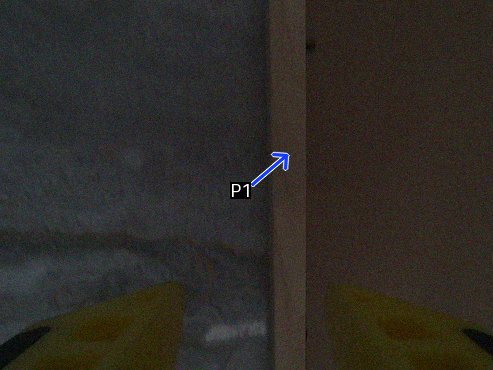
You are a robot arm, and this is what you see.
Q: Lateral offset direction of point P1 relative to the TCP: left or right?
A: Right.
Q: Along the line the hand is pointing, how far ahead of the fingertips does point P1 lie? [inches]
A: 2.2 inches.
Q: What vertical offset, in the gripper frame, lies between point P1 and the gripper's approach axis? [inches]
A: Up: 1.1 inches.
